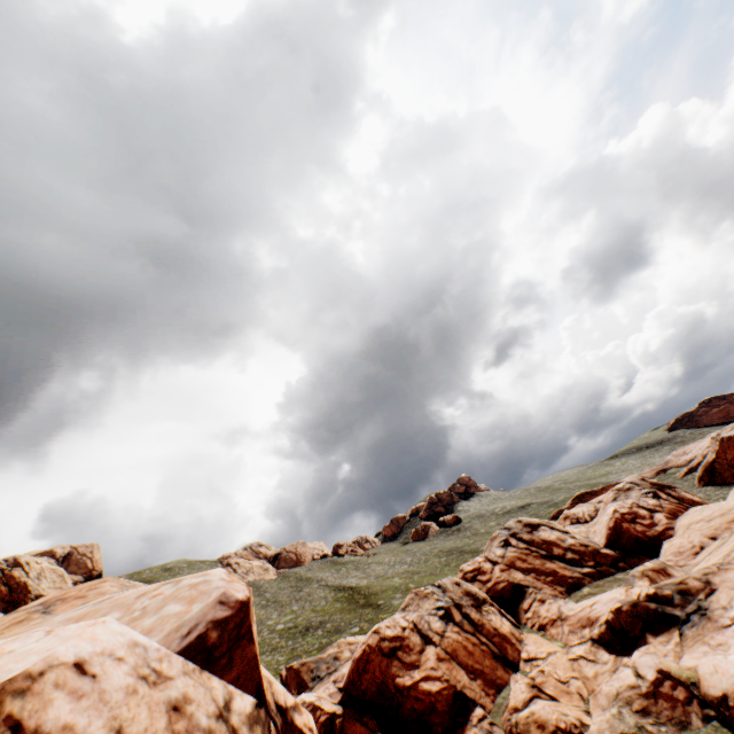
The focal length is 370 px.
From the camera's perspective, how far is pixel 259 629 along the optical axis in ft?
172

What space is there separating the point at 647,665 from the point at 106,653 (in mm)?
26778

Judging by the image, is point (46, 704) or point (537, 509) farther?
point (537, 509)

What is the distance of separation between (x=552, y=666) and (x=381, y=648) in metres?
11.4

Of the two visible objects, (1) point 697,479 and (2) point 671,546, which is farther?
(1) point 697,479

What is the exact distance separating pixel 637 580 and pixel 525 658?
1049 cm

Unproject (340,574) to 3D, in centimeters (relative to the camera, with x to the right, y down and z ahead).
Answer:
(-515, 3955, 7012)

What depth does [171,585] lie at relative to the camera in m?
13.4

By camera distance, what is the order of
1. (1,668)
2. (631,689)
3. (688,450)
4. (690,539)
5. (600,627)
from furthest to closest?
(688,450) > (690,539) > (600,627) > (631,689) > (1,668)

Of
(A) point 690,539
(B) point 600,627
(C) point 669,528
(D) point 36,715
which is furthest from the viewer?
(C) point 669,528

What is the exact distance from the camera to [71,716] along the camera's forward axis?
5.38 m

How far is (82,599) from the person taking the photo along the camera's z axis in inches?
641

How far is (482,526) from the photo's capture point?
7525 centimetres

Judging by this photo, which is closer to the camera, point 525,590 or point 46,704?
point 46,704

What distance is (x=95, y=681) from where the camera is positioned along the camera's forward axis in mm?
6070

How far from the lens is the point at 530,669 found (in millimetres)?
26438

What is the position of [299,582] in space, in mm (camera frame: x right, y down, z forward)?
(-12763, 40906, 69812)

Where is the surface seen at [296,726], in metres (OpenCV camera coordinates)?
(-2.46, 12.52, 12.78)

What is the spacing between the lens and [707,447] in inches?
2304

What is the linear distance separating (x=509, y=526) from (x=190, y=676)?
46301mm

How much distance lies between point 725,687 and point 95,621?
26.2m

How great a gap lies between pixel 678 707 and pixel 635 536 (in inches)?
941

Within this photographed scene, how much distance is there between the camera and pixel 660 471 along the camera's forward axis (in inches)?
2522
